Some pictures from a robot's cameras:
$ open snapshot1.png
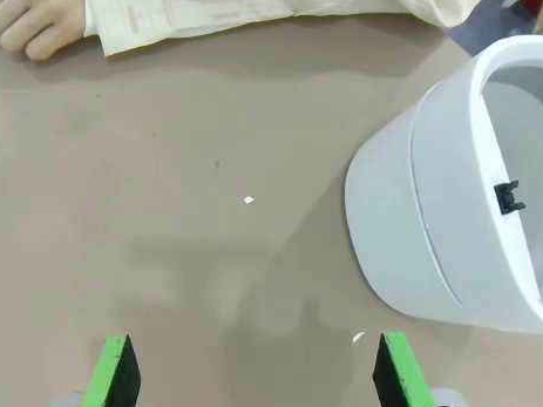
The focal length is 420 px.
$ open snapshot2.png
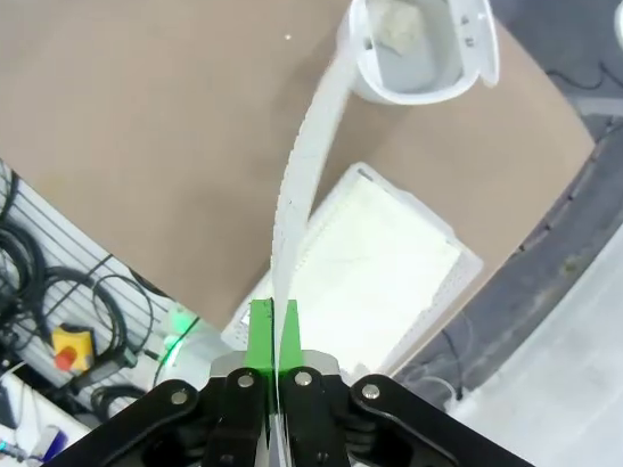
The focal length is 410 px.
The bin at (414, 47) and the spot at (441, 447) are 47.3 centimetres apart.
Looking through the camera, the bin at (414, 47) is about 45.6 centimetres away.
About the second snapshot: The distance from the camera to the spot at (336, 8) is 46.4 centimetres.
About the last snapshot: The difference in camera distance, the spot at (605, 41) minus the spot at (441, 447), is 120.2 centimetres.
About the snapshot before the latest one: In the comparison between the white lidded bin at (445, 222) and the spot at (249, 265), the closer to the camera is the white lidded bin at (445, 222).
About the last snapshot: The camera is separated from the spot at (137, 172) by 51.9 centimetres.
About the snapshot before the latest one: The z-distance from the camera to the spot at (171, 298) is 23.8 centimetres.
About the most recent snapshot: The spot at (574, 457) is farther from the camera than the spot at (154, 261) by 52.4 centimetres.
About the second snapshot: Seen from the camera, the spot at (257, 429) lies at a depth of 8.7 centimetres.
